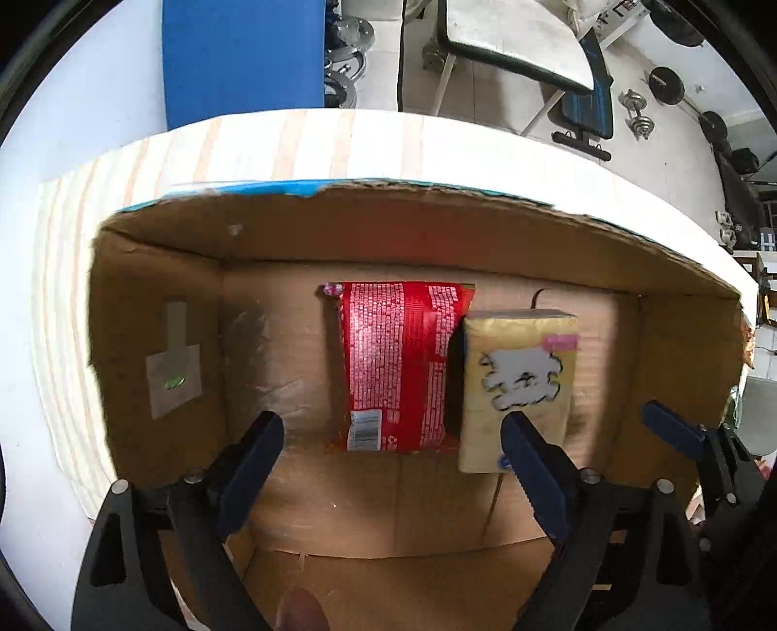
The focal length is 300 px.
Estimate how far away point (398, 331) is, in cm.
14.5
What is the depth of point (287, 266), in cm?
16.2
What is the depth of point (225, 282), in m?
0.160
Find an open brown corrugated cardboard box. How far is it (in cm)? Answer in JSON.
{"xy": [160, 271], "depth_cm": 10.0}
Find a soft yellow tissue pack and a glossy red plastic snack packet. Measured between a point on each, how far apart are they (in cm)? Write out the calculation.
Soft yellow tissue pack: pixel (519, 388), depth ≈ 13.9 cm
Glossy red plastic snack packet: pixel (393, 364), depth ≈ 14.6 cm
Offset in the image plane ≈ 6.5 cm
Depth offset = 14.6 - 13.9 = 0.7 cm
Total distance = √(offset in the image plane² + depth offset²) = √(6.5² + 0.7²) = 6.5 cm
